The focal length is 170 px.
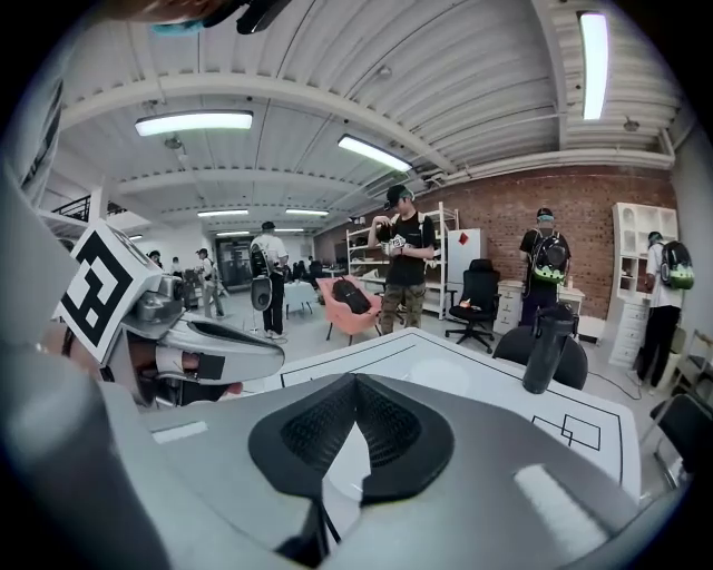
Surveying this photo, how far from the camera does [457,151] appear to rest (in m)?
2.013

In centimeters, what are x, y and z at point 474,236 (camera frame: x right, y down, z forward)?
(165.4, -74.6, 204.4)

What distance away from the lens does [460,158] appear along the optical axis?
2.178 m

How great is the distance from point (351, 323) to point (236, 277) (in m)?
5.691

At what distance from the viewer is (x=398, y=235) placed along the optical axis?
4.446ft

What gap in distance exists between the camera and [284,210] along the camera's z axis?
4.475m

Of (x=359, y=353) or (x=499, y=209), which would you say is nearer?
(x=359, y=353)

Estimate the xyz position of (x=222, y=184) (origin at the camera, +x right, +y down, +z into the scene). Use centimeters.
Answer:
(-263.9, -205.9, 244.6)

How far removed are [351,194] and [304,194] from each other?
1208 millimetres

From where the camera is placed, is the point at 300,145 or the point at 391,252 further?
the point at 300,145

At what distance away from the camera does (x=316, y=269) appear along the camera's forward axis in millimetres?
5660

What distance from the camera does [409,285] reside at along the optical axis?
138.7 cm

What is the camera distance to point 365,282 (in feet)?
15.999

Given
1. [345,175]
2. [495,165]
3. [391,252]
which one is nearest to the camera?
[391,252]

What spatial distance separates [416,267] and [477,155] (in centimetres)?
259.1

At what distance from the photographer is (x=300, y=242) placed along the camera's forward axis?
19.494 feet

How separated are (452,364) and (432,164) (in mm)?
3427

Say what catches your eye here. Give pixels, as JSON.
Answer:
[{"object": "dark flask", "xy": [547, 347]}]
